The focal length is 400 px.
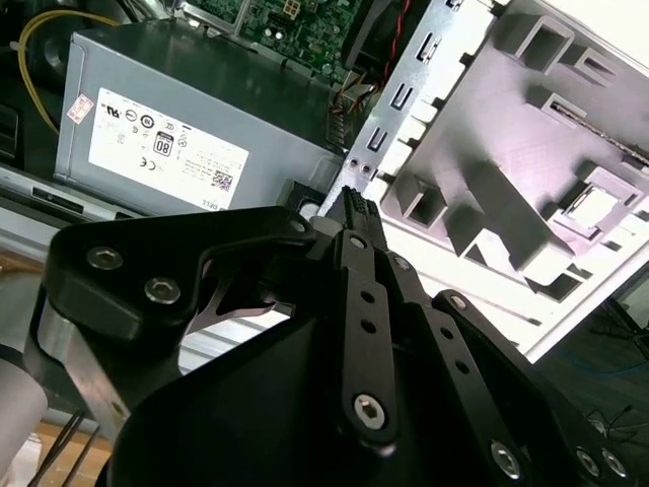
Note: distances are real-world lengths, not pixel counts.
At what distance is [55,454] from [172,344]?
0.548 metres

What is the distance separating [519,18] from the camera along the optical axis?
29.9 cm

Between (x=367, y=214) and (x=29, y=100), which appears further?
(x=29, y=100)

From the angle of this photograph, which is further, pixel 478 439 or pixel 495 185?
pixel 495 185

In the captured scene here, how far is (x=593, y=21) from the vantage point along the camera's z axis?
0.987ft

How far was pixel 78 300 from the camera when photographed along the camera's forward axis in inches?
2.85

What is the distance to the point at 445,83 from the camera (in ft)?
1.105

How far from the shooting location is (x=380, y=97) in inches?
7.06

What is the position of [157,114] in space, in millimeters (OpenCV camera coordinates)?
(-83, -63, 200)

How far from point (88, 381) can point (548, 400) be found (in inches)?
3.81

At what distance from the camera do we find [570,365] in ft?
5.654

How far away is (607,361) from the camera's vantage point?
5.609 feet

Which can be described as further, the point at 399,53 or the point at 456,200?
the point at 456,200

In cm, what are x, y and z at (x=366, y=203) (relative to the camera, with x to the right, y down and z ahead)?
(1.8, -1.5, 16.5)

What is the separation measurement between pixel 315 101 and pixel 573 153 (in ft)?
0.802

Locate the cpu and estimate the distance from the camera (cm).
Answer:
[592,210], 37.2 cm

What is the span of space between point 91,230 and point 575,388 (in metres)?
2.207

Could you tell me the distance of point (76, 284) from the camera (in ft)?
0.233
